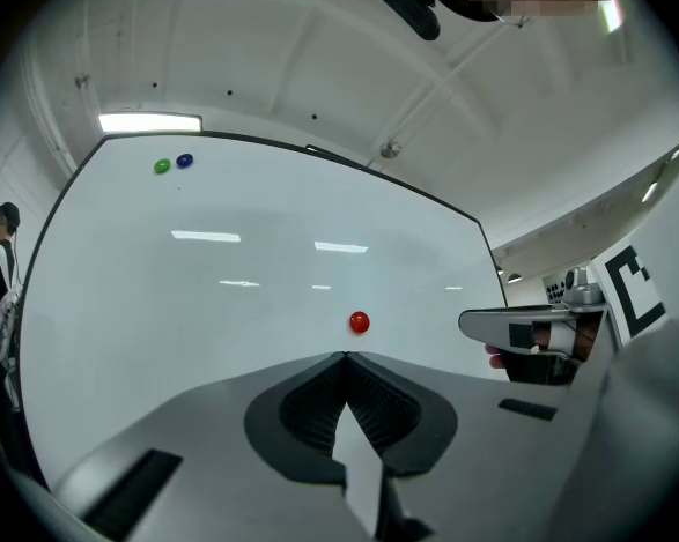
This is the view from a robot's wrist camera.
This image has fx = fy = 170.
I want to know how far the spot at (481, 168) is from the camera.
75.9 in

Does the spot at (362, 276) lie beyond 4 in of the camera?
yes

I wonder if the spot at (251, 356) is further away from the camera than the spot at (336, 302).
no

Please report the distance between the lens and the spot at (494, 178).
72.4 in

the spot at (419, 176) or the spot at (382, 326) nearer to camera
the spot at (382, 326)

